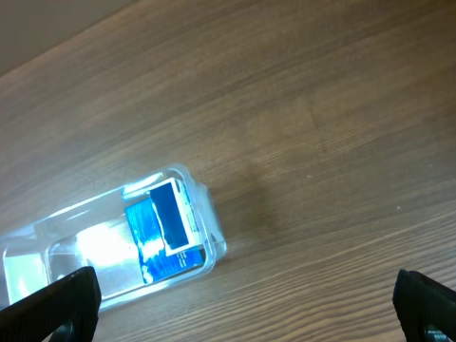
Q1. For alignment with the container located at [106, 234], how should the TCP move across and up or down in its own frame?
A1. 9.1 in to the left and 8.5 in down

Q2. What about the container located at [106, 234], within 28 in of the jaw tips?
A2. yes

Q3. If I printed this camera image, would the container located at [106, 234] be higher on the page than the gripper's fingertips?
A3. yes

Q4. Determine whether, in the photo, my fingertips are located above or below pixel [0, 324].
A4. above

